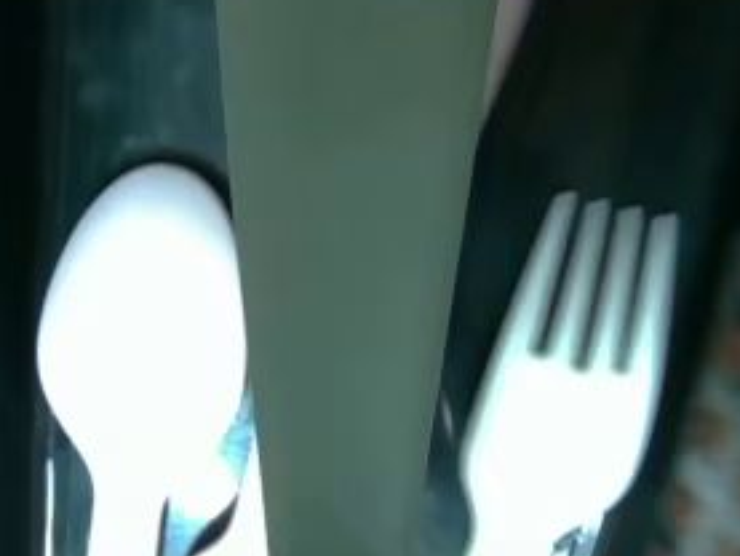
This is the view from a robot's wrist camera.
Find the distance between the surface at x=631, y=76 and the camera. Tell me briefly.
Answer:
The depth at the surface at x=631, y=76 is 12.8 centimeters.
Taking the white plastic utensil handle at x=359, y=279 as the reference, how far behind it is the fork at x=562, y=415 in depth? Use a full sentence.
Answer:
The distance from the camera to the fork at x=562, y=415 minus the distance to the white plastic utensil handle at x=359, y=279 comes out to 6.5 centimeters.
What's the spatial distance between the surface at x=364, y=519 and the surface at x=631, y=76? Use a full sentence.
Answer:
The surface at x=631, y=76 lies at a distance from the surface at x=364, y=519 of about 8.0 centimeters.
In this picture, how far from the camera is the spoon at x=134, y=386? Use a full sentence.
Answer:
The camera is separated from the spoon at x=134, y=386 by 13.1 centimeters.
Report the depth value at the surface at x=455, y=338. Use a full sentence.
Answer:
By my estimate, the surface at x=455, y=338 is 13.6 centimeters from the camera.
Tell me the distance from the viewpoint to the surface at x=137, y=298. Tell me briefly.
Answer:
The surface at x=137, y=298 is at a depth of 12.7 centimeters.
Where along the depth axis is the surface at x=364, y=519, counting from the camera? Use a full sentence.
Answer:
The surface at x=364, y=519 has a depth from the camera of 7.9 centimeters.
